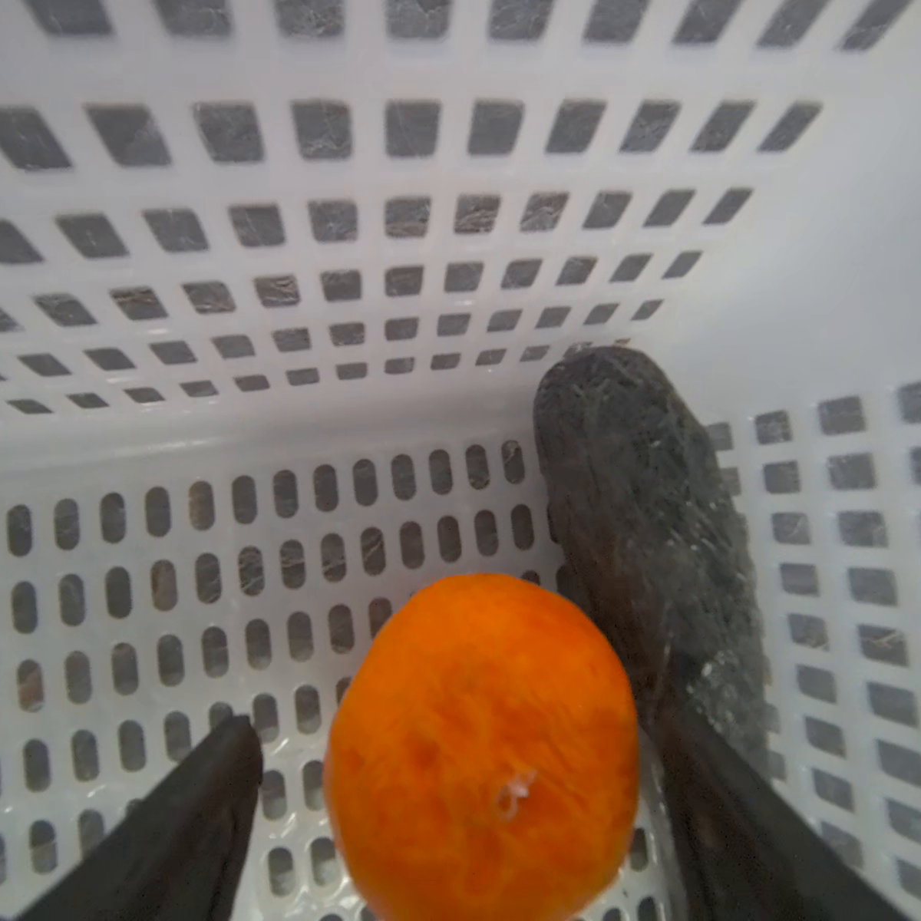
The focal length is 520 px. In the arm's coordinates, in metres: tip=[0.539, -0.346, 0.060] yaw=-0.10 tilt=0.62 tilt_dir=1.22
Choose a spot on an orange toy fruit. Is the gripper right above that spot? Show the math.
Orange toy fruit: at (480, 762)
Going straight down, the gripper lands at: (446, 754)
Error right in the image ≈ 0.004 m
Error up in the image ≈ 0.002 m
Image right, in the arm's axes = (cos(yaw), sin(yaw)) = (cos(-0.10), sin(-0.10)) = (0.995, -0.100)
Image up, in the arm's axes = (-sin(yaw), cos(yaw)) = (0.100, 0.995)
Move = error right × image right + error up × image up = 0.004 × (0.995, -0.100) + 0.002 × (0.100, 0.995) = (0.004, 0.002) m
New position = tip + move = (0.539, -0.346) + (0.004, 0.002) = (0.543, -0.344) m
Distance to move = √(0.004² + 0.002²) = 0.004 m
Lined up (within 0.02 m)? 0.004 < 0.02, so yes
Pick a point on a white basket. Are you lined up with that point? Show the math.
White basket: at (112, 254)
Going straight down, the gripper lands at: (446, 754)
Error right in the image ≈ -0.049 m
Error up in the image ≈ 0.071 m
Image right, in the arm's axes = (cos(yaw), sin(yaw)) = (cos(-0.10), sin(-0.10)) = (0.995, -0.100)
Image up, in the arm's axes = (-sin(yaw), cos(yaw)) = (0.100, 0.995)
Move = error right × image right + error up × image up = -0.049 × (0.995, -0.100) + 0.071 × (0.100, 0.995) = (-0.042, 0.076) m
New position = tip + move = (0.539, -0.346) + (-0.042, 0.076) = (0.497, -0.270) m
Distance to move = √((-0.042)² + 0.076²) = 0.087 m
Lined up (within 0.02 m)? 0.087 ≥ 0.02, so no
